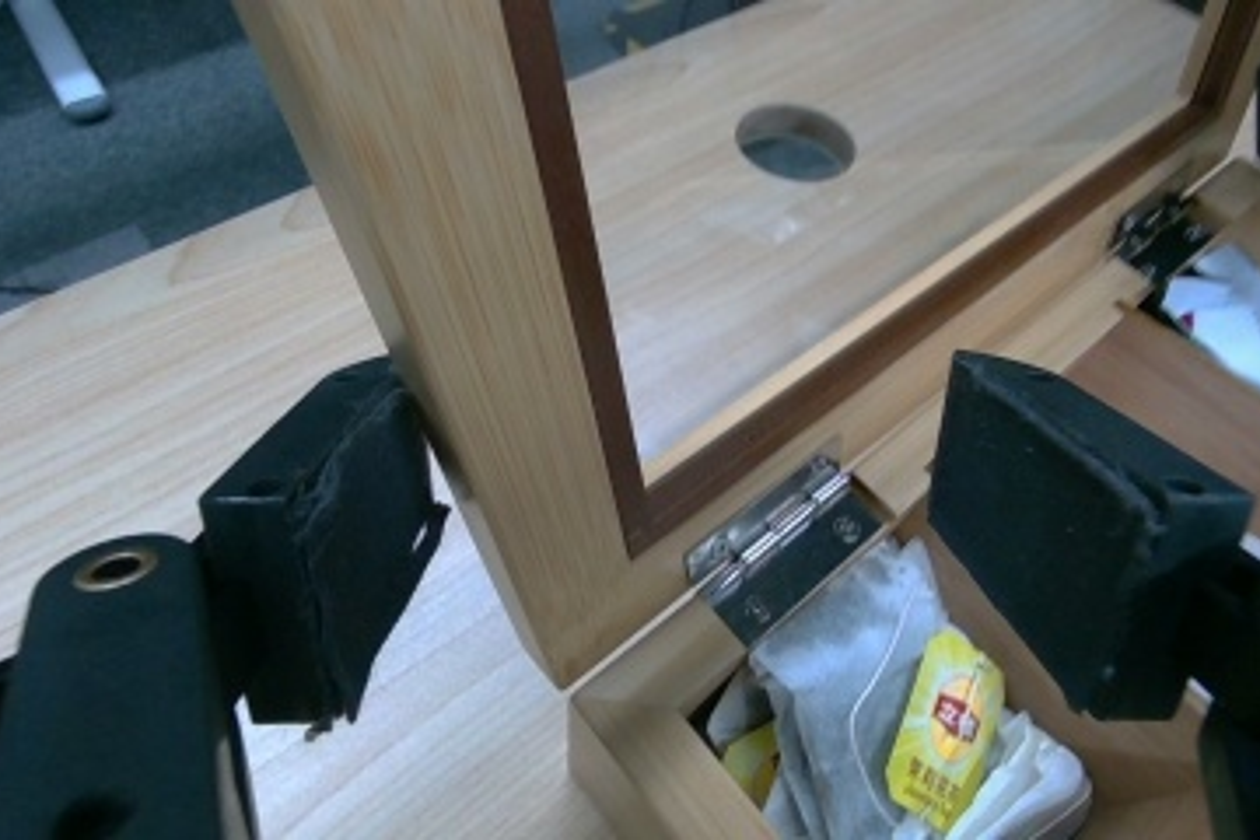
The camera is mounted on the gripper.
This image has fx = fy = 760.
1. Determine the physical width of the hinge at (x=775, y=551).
roughly 0.7 inches
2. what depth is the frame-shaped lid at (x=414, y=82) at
It's 2.3 inches away.
